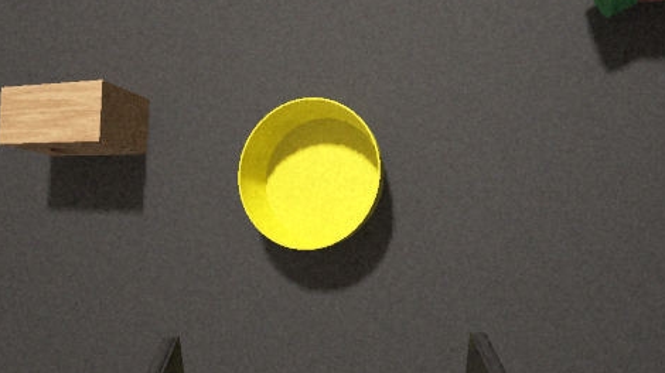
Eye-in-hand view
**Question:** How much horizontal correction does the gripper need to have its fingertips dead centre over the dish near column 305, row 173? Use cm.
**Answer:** 10.9 cm.

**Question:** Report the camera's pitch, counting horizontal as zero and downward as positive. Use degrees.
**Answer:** 70°.

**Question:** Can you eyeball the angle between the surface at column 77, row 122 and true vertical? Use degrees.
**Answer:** 90°.

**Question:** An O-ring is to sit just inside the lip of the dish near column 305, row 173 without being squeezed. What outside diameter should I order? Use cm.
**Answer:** 9.0 cm.

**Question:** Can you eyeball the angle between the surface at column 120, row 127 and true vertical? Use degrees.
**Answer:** 0°.

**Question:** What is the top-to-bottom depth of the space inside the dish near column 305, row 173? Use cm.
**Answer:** 2.6 cm.

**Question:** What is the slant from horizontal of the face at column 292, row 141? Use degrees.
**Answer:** 1°.

